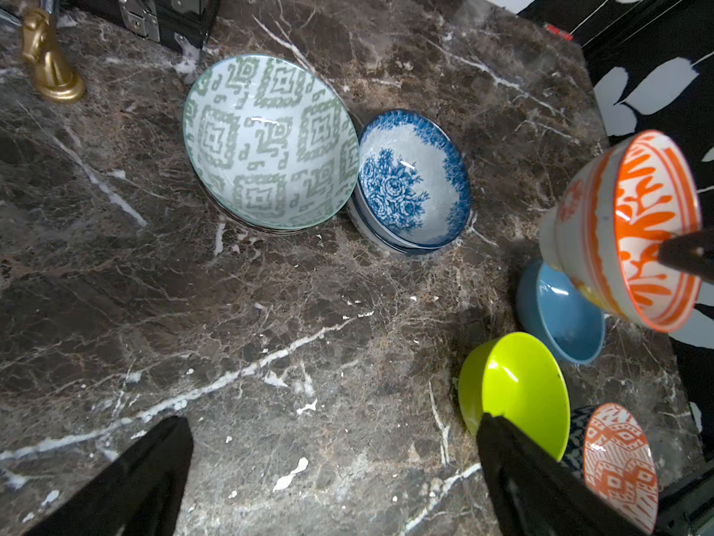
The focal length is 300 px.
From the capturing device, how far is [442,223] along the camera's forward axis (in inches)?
11.01

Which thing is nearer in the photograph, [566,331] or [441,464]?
[441,464]

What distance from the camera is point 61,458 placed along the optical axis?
0.555 ft

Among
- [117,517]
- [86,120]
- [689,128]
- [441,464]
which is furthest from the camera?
[689,128]

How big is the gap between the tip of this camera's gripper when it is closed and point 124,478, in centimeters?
5.5

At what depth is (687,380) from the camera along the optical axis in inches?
22.72

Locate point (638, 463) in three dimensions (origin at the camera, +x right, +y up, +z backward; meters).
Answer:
(0.291, -0.190, -0.343)

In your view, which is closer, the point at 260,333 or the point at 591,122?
the point at 260,333

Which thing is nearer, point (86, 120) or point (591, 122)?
point (86, 120)

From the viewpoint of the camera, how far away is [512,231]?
0.407 meters

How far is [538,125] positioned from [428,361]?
0.409 meters

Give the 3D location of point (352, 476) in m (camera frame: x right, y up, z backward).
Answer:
(-0.005, -0.158, -0.249)

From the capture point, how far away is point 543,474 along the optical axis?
0.243ft

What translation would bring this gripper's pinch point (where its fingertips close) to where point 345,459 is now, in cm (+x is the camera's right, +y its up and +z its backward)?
(-0.3, -9.8, -15.2)

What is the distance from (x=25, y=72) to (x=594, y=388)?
2.126 ft

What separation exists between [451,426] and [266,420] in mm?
181

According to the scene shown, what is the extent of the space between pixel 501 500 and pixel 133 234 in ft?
0.825

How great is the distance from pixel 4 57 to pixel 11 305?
6.62 inches

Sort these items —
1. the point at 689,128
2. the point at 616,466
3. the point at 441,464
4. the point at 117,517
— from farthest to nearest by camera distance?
1. the point at 689,128
2. the point at 616,466
3. the point at 441,464
4. the point at 117,517

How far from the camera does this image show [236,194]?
0.212 meters

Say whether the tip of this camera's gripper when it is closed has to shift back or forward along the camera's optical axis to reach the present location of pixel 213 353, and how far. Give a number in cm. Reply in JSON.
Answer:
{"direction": "forward", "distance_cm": 12.1}

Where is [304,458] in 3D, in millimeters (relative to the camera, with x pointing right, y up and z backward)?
(-42, -138, -234)

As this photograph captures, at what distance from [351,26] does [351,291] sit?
29.8 cm

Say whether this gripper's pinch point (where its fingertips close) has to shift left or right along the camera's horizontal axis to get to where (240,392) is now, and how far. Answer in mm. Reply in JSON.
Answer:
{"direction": "left", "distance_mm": 80}

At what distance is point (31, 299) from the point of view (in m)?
0.175

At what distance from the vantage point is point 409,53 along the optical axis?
389 mm

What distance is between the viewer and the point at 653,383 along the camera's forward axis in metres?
0.481
